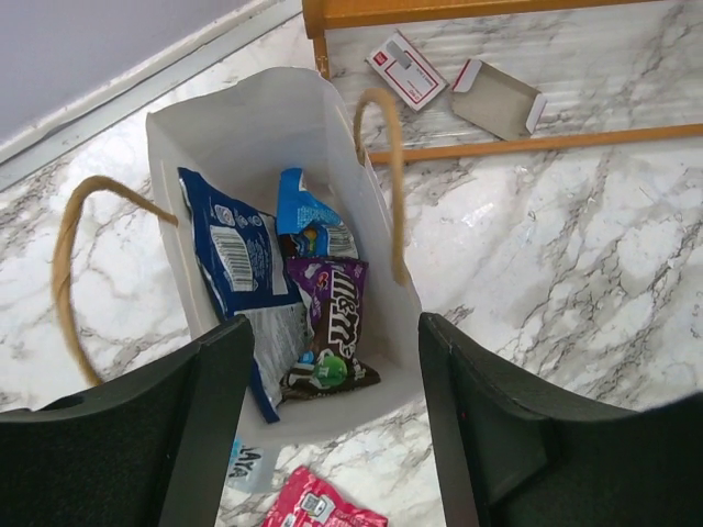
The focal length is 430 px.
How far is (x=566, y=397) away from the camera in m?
0.075

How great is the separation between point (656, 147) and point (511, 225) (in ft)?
0.525

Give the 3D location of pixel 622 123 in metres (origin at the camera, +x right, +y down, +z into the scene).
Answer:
(0.253, -0.138, 0.403)

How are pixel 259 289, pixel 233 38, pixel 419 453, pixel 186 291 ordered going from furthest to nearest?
pixel 233 38 → pixel 419 453 → pixel 259 289 → pixel 186 291

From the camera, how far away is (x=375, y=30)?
0.408 meters

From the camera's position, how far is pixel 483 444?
7.9 centimetres

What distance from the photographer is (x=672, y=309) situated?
15.13 inches

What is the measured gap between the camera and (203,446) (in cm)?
9.9

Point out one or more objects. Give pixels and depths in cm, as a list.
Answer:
- red packet (324,507): 35.8 cm
- big blue cookie bag (225,255): 23.2 cm
- blue wrapper (307,211): 28.8 cm
- brown candy bar (333,312): 27.9 cm

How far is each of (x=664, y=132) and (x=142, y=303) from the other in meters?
0.484

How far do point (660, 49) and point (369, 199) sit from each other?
0.389 metres

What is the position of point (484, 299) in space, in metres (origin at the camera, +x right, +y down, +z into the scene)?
(0.116, 0.027, 0.385)

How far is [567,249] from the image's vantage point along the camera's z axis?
15.36 inches

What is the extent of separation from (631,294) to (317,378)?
0.303 m

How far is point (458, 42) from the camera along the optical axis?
412 mm

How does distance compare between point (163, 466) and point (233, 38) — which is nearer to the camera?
point (163, 466)

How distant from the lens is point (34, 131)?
404mm

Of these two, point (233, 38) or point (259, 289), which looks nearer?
point (259, 289)
